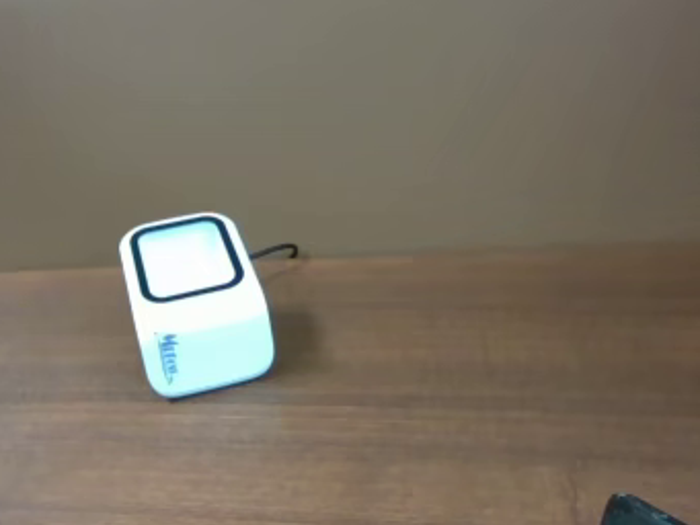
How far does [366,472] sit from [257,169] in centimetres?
32.7

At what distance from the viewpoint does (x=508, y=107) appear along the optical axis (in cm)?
57.3

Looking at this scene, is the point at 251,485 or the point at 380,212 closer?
the point at 251,485

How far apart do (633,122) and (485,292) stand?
186 millimetres

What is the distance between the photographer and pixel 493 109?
22.59 inches

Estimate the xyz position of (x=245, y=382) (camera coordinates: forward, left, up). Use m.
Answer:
(0.455, 0.073, -0.083)

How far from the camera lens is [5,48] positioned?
0.567 m

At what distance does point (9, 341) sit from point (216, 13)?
325 mm

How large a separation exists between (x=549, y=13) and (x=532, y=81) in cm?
5.2

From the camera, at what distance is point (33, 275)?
0.651 metres

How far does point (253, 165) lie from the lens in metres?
0.606

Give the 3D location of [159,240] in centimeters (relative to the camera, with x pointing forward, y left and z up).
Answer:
(48.1, 14.1, 1.6)

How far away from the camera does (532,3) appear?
536 millimetres

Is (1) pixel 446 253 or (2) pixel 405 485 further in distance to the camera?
(1) pixel 446 253

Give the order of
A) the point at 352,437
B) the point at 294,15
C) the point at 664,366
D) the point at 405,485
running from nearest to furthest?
the point at 405,485, the point at 352,437, the point at 664,366, the point at 294,15

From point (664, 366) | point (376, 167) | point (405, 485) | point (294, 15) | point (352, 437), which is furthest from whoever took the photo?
point (376, 167)

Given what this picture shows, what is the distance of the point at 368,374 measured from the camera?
45.5 centimetres

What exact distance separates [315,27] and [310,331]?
24.8 centimetres

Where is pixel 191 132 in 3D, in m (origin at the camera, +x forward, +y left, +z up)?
(0.594, 0.144, 0.118)

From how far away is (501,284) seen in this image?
1.847 feet

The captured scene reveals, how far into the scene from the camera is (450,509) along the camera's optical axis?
0.341 meters

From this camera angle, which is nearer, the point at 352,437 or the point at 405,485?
the point at 405,485

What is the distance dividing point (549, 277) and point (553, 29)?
0.644 ft
